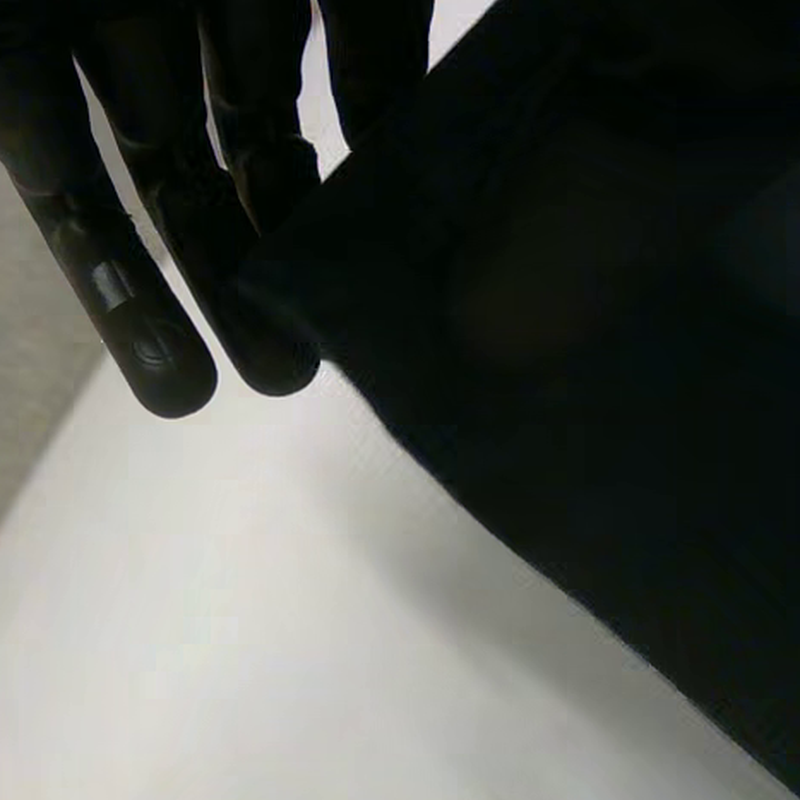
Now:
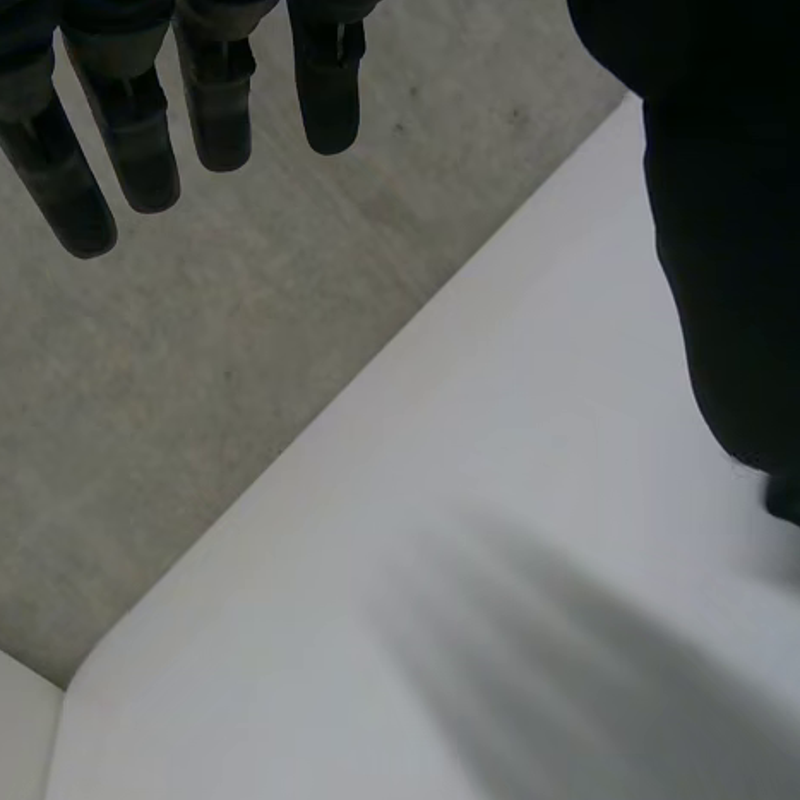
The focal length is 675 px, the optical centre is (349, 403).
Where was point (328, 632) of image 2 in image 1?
[217, 483]
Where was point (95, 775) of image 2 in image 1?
[5, 691]
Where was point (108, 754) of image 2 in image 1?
[14, 667]
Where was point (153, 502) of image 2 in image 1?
out of view
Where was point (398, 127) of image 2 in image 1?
out of view
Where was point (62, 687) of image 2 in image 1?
out of view
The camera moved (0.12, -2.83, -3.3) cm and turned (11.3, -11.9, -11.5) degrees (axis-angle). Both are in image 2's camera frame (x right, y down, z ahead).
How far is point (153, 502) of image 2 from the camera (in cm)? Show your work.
Same point in image 1: out of view, so can't triangulate
Depth ~ 70.6 cm
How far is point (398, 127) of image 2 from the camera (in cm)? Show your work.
Same point in image 1: out of view, so can't triangulate
Depth ~ 70.3 cm
